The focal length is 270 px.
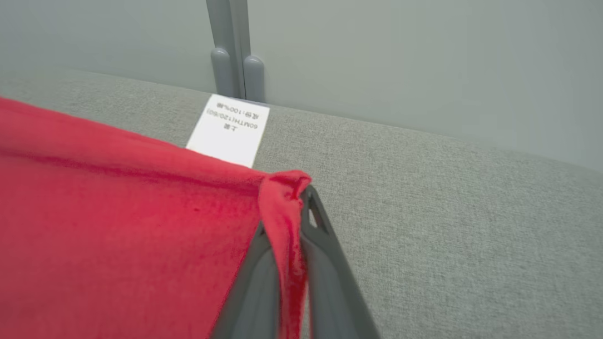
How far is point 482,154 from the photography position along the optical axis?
0.266 m

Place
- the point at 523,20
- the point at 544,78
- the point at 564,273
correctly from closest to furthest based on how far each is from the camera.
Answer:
the point at 564,273 < the point at 523,20 < the point at 544,78

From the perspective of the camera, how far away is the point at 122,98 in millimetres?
255

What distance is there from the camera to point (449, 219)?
0.208m

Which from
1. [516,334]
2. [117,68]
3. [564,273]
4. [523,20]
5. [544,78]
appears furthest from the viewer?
[117,68]

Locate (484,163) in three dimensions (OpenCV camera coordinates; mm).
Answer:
(165, -5, 256)

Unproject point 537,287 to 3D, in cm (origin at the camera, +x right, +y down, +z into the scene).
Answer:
(15.6, 7.8, 18.4)

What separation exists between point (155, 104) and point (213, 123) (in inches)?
2.54

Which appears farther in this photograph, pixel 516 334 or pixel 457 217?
pixel 457 217

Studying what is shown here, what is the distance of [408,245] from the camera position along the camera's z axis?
0.190 metres

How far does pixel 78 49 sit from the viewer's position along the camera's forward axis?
0.587 metres

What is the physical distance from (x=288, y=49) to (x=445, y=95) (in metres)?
0.298

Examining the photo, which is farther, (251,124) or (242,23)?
(242,23)

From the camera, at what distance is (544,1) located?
1.211 ft

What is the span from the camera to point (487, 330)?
16.3cm

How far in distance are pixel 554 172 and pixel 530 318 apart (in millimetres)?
165

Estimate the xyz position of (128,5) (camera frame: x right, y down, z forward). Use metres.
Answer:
(-0.326, -0.311, 0.487)

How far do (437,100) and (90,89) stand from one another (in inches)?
21.08

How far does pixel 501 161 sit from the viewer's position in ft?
0.863

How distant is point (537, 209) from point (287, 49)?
429 millimetres

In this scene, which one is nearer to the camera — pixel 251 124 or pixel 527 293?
pixel 527 293

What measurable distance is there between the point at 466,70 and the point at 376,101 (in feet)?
0.507

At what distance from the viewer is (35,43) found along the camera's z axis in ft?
1.944
